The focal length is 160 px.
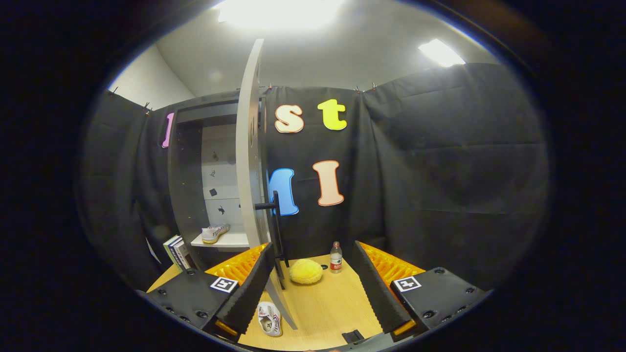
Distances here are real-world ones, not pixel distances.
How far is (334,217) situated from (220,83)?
140.1 centimetres

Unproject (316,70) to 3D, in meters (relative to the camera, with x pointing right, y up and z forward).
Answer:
(-0.011, 1.097, 1.044)

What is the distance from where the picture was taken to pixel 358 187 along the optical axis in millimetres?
1022

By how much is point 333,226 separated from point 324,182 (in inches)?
13.30

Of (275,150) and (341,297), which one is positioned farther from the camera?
(275,150)

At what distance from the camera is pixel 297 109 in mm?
971

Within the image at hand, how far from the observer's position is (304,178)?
3.180 feet

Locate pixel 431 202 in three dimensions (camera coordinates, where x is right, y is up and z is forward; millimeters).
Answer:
(619, -123, 712)

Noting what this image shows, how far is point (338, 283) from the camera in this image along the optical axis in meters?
0.648

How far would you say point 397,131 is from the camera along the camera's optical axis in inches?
34.37

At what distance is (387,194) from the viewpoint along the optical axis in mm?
943

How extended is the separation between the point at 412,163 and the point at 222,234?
3.466 ft

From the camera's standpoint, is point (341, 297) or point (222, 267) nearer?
point (222, 267)

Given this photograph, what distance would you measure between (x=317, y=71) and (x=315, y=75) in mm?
65

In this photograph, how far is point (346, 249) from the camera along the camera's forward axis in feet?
3.364

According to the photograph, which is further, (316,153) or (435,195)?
(316,153)

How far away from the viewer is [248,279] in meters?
0.078
